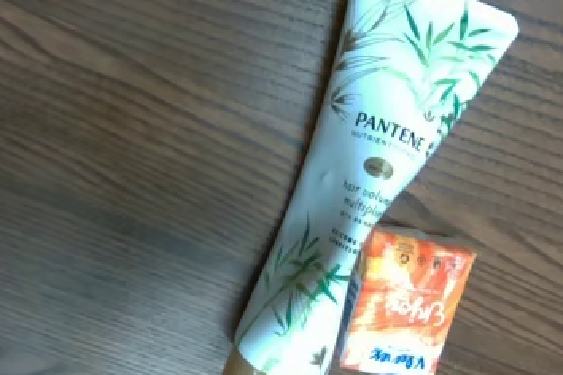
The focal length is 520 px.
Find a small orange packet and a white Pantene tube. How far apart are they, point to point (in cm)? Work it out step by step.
Small orange packet: at (407, 285), depth ≈ 24.8 cm
White Pantene tube: at (425, 40), depth ≈ 21.4 cm
Gap in the image plane ≈ 10.5 cm
Depth gap = 24.8 - 21.4 = 3.4 cm
Total distance = √(gap in the image plane² + depth gap²) = √(10.5² + 3.4²) = 11.0 cm
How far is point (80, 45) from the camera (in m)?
0.23
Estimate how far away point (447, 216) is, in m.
0.27
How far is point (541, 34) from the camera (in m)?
0.25
